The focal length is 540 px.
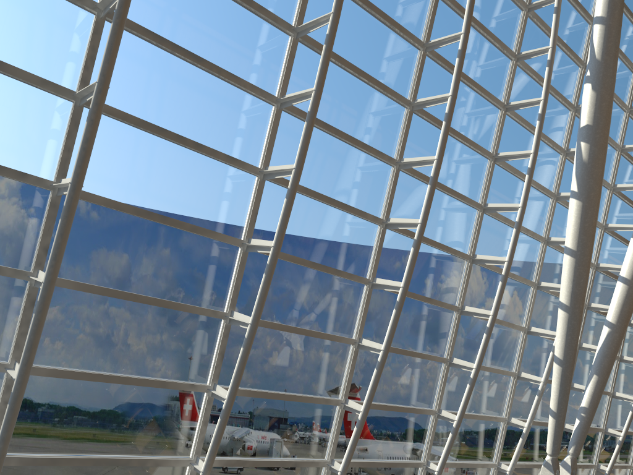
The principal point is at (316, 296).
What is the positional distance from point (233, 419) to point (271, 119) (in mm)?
4657

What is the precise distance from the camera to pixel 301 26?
8.11 metres

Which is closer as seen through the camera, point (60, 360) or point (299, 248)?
point (60, 360)

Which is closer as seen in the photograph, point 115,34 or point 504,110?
point 115,34

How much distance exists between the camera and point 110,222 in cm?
705

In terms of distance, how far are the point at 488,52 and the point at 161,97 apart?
7297mm

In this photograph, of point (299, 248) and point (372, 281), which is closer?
point (299, 248)

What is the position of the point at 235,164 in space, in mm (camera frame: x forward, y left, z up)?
(7951, 1186, 1923)

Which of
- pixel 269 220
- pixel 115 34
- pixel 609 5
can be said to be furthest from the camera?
pixel 609 5

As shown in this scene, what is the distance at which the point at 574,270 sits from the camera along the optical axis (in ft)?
36.4

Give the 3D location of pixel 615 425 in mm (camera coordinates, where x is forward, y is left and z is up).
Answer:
(17103, -9379, -4050)

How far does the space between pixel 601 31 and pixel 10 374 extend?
38.4 feet

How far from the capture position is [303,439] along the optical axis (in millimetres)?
9437

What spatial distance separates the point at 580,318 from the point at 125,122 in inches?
367

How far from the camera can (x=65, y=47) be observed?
256 inches

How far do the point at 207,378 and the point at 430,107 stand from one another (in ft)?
21.5

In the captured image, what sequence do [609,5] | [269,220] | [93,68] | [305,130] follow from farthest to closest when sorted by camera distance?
[609,5] > [269,220] > [305,130] > [93,68]

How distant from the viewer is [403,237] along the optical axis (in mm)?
10370

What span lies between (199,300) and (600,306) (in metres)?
11.5

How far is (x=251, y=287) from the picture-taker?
846 cm

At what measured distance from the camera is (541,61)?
12434 mm

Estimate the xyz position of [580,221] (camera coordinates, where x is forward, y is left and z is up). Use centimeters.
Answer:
(1096, -531, 152)

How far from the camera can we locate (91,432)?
722 cm
